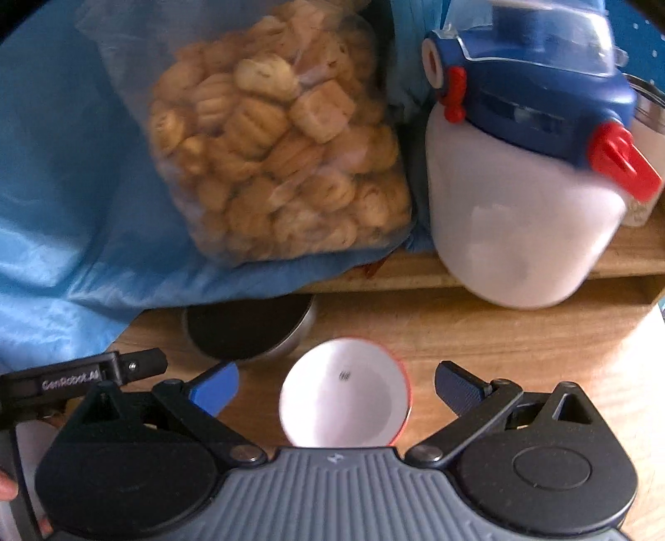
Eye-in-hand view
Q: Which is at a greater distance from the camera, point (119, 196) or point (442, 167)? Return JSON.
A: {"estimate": "point (119, 196)"}
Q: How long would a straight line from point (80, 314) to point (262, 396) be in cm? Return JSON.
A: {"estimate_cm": 32.5}
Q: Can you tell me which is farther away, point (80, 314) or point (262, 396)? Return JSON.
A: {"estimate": "point (80, 314)"}
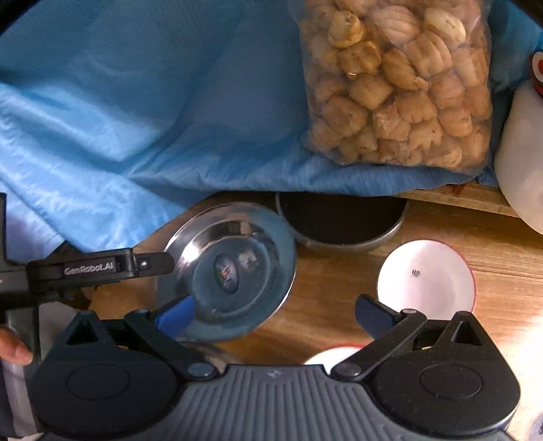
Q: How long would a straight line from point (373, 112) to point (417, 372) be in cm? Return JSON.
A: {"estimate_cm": 17.1}
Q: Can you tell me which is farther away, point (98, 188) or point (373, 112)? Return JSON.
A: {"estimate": "point (98, 188)"}
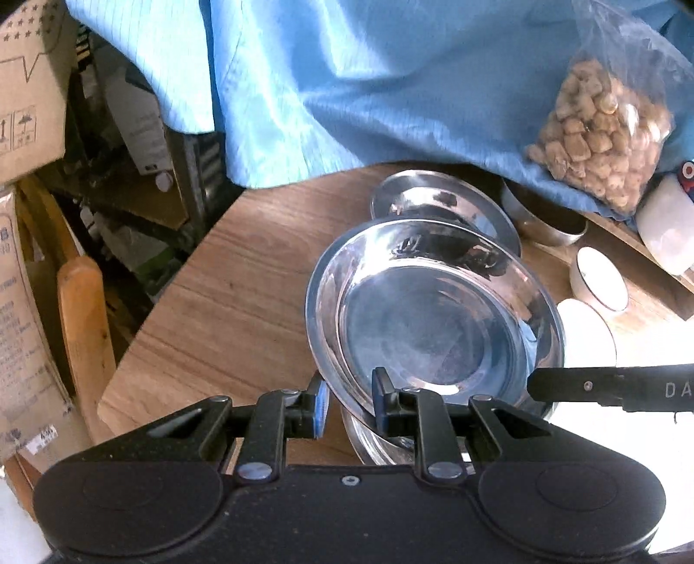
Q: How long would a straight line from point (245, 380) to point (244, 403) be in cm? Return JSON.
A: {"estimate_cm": 1.7}
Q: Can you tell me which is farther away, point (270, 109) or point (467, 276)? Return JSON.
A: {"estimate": "point (270, 109)"}
